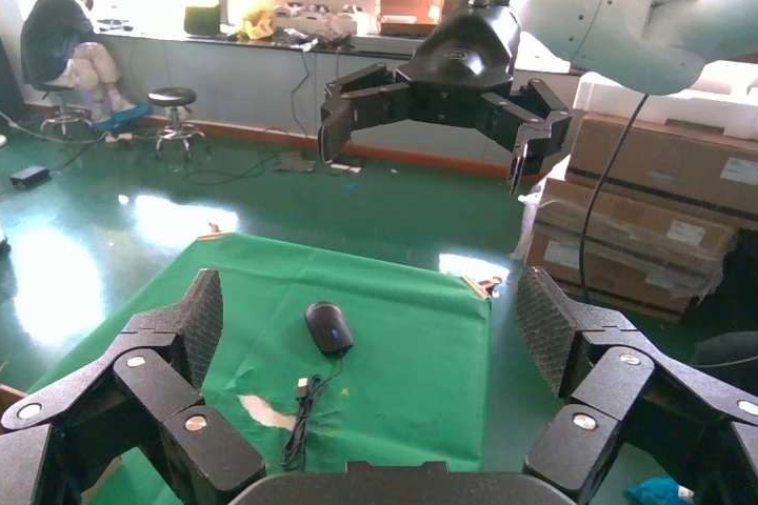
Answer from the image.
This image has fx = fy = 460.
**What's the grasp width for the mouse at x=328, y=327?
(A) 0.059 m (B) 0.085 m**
A

